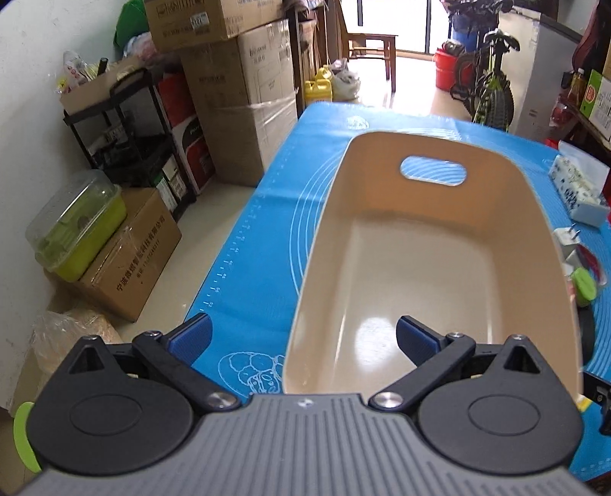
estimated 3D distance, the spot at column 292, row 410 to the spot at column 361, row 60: 271.8 cm
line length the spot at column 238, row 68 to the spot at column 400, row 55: 257.6 cm
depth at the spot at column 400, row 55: 243.9 cm
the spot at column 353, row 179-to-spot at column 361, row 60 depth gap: 178.6 cm
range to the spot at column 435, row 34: 214.3 cm
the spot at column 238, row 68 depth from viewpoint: 75.8 cm
